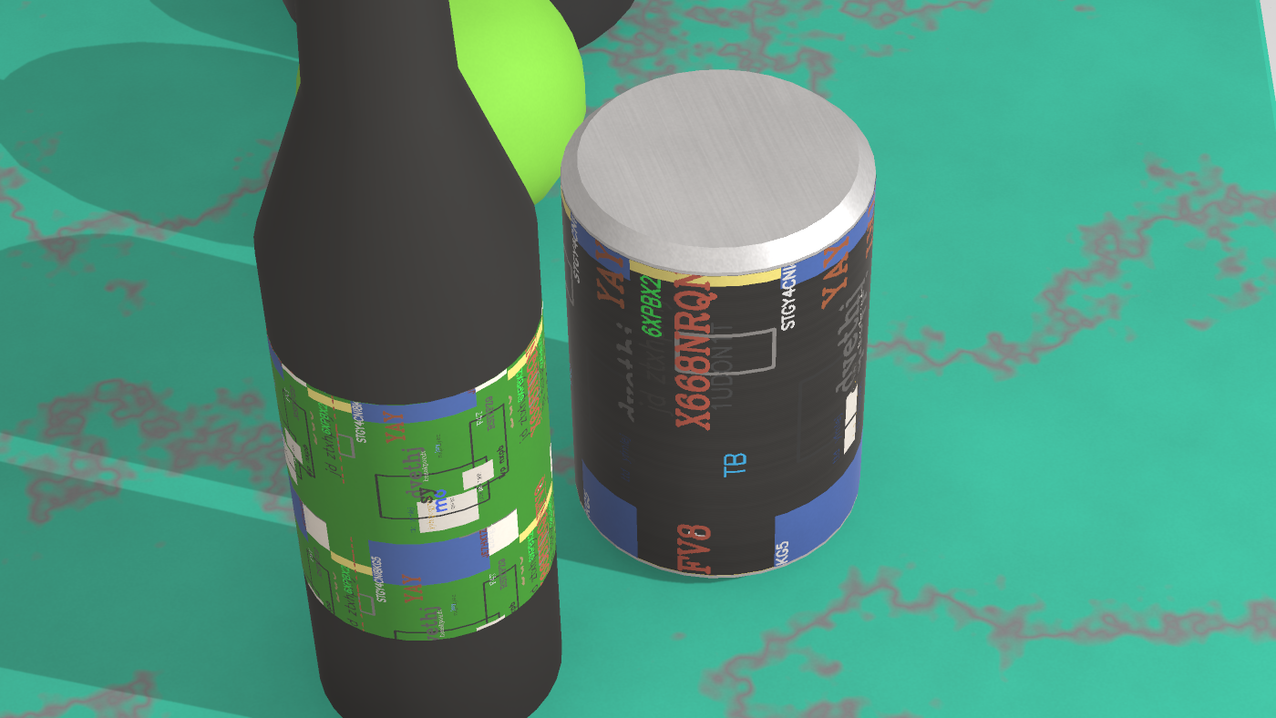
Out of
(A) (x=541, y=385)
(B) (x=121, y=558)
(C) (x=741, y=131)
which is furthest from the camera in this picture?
(B) (x=121, y=558)

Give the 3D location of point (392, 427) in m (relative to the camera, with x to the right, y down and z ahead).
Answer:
(-0.052, 0.015, 0.574)

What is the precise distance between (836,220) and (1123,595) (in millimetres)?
133

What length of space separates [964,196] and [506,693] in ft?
0.768

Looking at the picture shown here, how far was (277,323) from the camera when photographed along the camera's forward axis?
0.570m

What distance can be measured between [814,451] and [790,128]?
0.080 metres

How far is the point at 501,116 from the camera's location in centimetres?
73.6

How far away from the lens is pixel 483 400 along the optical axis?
576mm

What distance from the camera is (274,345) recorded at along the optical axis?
58.0 cm

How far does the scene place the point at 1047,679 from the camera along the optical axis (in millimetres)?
660

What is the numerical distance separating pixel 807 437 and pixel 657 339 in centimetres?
5.1

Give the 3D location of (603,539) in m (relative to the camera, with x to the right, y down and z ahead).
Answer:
(-0.009, 0.046, 0.697)

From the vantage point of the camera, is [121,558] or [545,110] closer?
[121,558]

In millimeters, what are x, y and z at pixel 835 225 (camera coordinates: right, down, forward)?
(45, -30, 619)

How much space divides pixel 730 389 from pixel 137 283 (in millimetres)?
215

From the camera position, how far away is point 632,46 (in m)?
0.849

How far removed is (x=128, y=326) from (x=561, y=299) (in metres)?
0.121

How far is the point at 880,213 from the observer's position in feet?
2.587

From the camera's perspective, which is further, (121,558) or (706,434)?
(121,558)

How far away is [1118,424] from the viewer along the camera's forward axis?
0.724 meters

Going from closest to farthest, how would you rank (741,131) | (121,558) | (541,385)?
(541,385)
(741,131)
(121,558)

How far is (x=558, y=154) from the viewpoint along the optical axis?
756 mm
